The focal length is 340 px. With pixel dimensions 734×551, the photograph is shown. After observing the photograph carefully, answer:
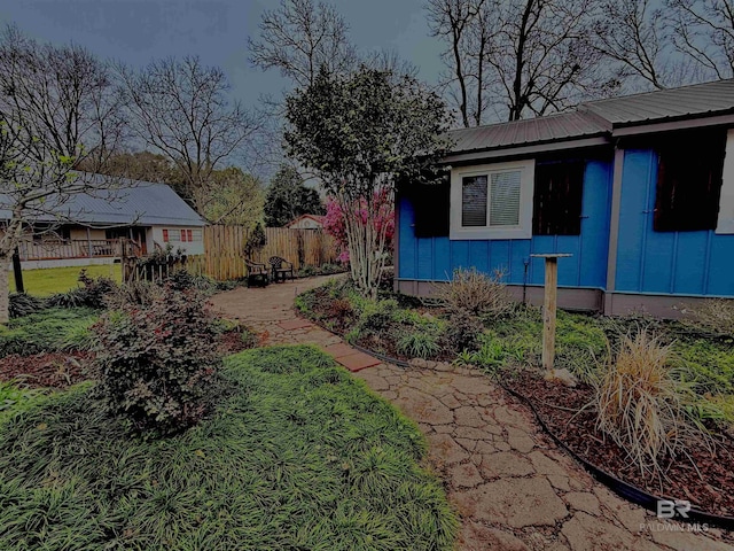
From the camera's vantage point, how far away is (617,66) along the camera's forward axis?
510 inches

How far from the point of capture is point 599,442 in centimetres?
229

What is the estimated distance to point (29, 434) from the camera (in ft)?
6.38

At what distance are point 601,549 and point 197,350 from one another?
95.7 inches

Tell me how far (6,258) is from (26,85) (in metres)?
13.3

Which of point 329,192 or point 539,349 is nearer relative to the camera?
point 539,349

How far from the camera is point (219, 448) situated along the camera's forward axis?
1.99 meters

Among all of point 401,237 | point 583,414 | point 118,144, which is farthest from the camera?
point 118,144

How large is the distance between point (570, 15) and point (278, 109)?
36.1ft

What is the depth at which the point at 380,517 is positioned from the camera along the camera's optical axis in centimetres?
170

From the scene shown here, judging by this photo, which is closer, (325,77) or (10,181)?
(10,181)

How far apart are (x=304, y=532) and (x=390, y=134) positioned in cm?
521

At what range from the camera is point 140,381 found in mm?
1961

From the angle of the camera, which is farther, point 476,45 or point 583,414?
point 476,45

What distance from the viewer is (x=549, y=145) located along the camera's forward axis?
528cm

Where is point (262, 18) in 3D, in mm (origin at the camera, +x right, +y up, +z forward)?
(-3709, 9060, 11875)

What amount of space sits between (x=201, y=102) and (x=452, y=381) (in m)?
18.3

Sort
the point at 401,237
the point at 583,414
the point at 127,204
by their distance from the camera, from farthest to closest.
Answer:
the point at 127,204 > the point at 401,237 > the point at 583,414

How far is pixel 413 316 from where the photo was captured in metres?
5.07

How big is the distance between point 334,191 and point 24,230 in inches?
177

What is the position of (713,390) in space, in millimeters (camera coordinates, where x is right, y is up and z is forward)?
(3027, -1006, 2932)

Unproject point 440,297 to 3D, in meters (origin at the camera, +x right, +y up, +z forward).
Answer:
(1.24, -0.37, 5.63)

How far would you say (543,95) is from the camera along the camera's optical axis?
44.7 ft
